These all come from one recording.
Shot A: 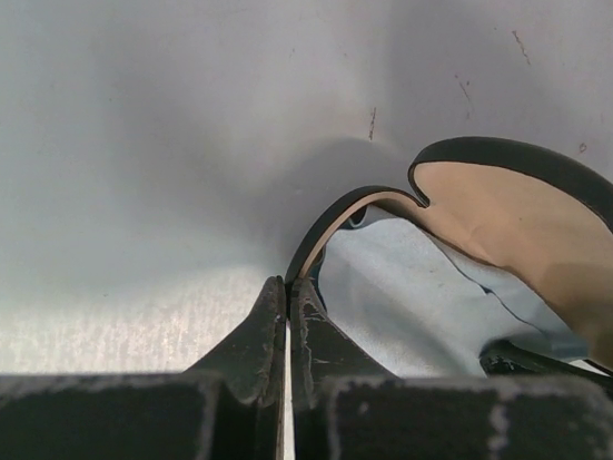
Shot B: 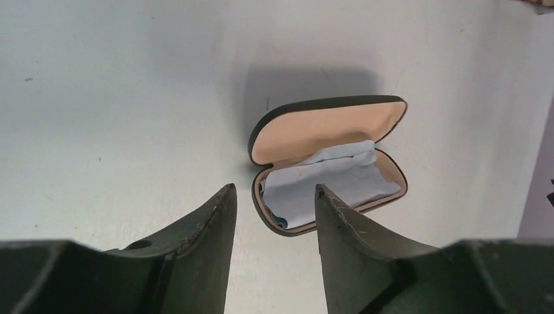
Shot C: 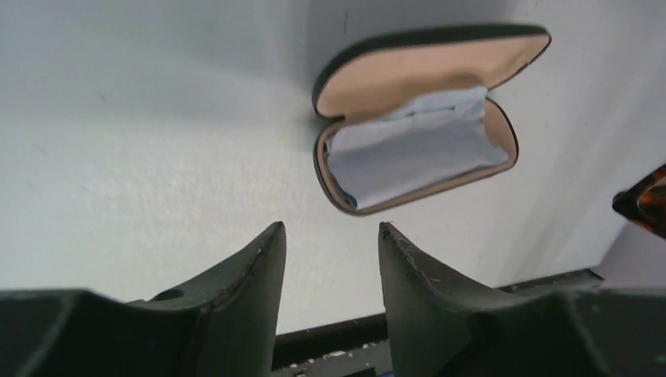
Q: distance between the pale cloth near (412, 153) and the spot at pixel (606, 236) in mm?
536

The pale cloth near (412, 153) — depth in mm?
227

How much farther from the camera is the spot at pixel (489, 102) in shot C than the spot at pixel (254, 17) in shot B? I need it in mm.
39

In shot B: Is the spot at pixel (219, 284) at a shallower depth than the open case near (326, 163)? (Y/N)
Y.

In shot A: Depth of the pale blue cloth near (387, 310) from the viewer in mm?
182

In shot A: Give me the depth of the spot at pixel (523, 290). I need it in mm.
174

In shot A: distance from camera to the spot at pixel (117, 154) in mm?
135

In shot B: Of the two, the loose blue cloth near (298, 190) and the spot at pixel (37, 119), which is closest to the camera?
spot at pixel (37, 119)

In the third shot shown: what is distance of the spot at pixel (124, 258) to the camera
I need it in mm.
188

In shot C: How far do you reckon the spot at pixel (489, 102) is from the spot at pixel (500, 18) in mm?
59

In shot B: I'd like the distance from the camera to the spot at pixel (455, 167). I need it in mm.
406

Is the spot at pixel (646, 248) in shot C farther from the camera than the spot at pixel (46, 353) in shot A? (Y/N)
Y.

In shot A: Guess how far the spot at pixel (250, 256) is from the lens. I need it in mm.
160

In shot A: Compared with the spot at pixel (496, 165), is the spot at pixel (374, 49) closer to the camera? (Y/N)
N.

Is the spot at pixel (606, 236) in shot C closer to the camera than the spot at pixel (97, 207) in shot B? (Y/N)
N.

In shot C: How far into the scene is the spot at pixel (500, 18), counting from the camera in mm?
242

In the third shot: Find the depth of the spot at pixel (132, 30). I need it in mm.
145

